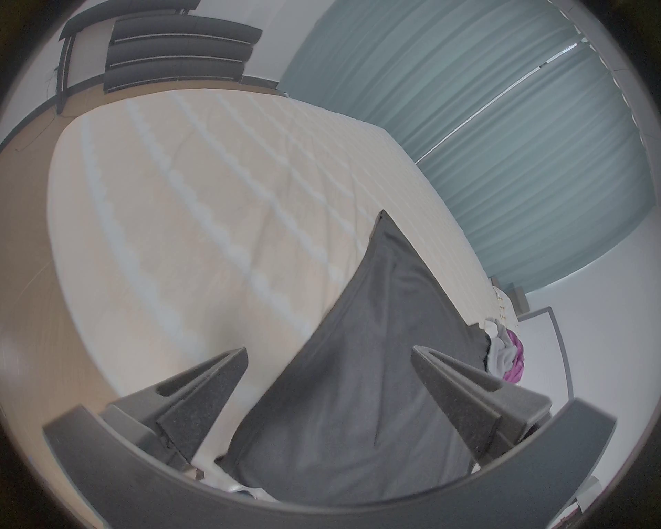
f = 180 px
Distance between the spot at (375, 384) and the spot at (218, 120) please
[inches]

Approximately 16.7 in.

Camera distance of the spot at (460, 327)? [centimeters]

Approximately 38.4 cm.

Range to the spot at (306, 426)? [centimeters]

Approximately 11.9 cm.

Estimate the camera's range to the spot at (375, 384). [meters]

Approximately 0.175 m.

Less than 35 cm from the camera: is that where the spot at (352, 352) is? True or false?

True.

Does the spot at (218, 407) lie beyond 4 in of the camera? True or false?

False.

